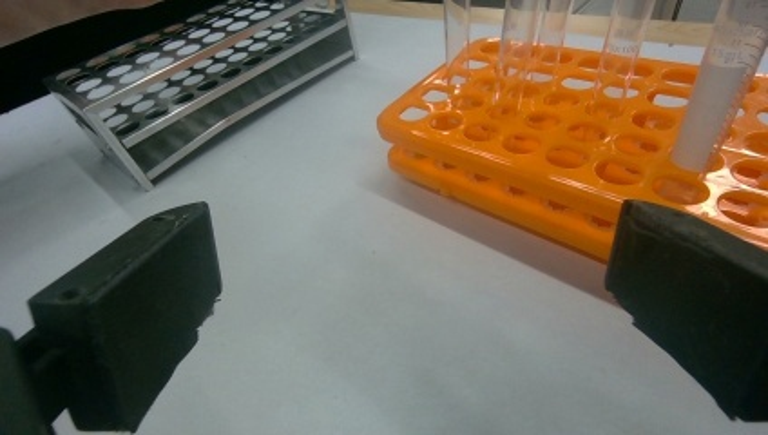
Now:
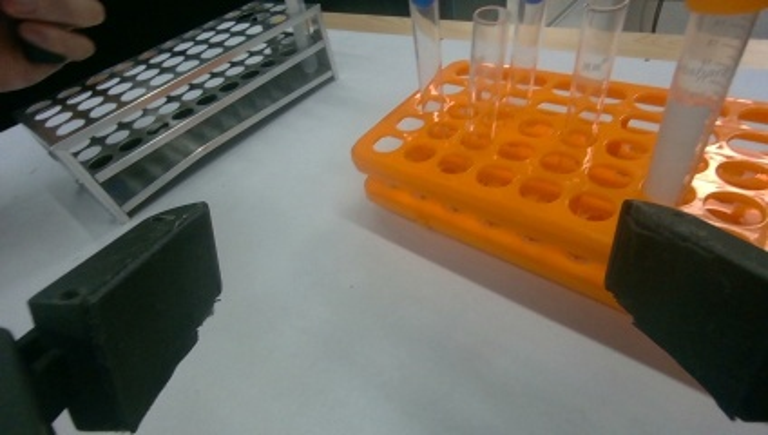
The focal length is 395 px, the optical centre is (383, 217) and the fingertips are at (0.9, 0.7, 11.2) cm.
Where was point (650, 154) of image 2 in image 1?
[678, 125]
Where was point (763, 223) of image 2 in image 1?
out of view
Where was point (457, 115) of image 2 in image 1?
[483, 88]
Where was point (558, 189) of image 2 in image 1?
[585, 155]
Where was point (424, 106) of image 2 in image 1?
[450, 79]
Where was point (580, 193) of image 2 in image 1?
[607, 158]
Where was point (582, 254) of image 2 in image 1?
[608, 219]
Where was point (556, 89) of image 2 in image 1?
[583, 67]
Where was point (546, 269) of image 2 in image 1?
[569, 236]
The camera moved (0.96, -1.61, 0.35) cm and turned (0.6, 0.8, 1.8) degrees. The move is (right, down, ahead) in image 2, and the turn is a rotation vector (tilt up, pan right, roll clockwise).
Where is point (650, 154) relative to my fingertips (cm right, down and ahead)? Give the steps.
In image 1: (678, 125)
Lens distortion: small
Without the rotation = (678, 125) rotated by (-0.6, -0.8, -1.8) degrees = (666, 121)
Disparity in y = 121 - 154 = -33 px
Pixels from centre = 121 - 217 = -96 px
Depth = (focal length · move down - pixels from centre · move ahead) / disparity = (395 · (-1.61) - (-96) · 0.35) / (-33) = (-635.95 - (-33.6)) / (-33) = -602.35 / (-33) = 18.3 cm
Right of the camera = (x - centre x) · depth / focal length = (650 - 383) · 18.3 / 395 = 12.4 cm
Down from the camera = (y - centre y) · depth / focal length = (154 - 217) · 18.3 / 395 = -2.9 cm
From the fingertips = (right, down, depth) - fingertips = (12.4, -2.9, 18.3) - (0.9, 0.7, 11.2) = (11.5, -3.6, 7.1) cm
Would the fingertips close on that exact spot? no
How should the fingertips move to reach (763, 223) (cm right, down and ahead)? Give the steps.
In image 1: out of view, so can't triangulate
Depth by eye ≈ 14.5 cm
Right of the camera ≈ 14.1 cm
Down from the camera ≈ 0.2 cm
From the fingertips = (right, down, depth) - fingertips = (14.1, 0.2, 14.5) - (0.9, 0.7, 11.2) = (13.2, -0.5, 3.3) cm
Would the fingertips close on that exact spot? no
